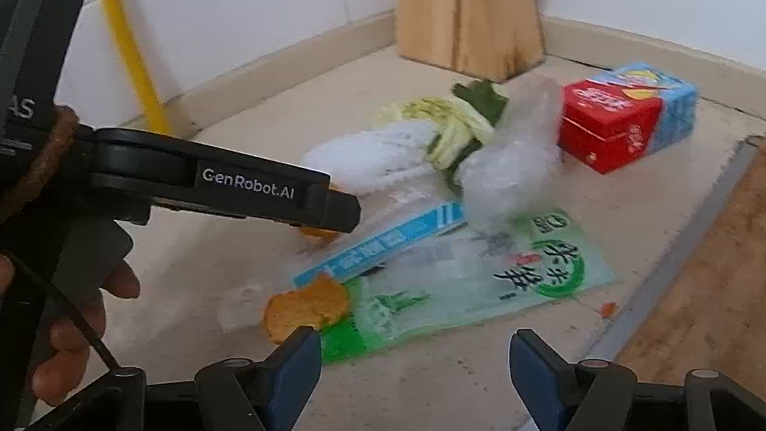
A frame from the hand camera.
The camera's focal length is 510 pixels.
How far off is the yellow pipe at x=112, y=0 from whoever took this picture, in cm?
It's about 37.0cm away.

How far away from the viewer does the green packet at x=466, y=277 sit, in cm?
Depth: 26.8cm.

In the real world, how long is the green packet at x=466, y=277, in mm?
That's around 138mm.

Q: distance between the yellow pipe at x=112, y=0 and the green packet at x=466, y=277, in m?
Straight line: 0.396m.

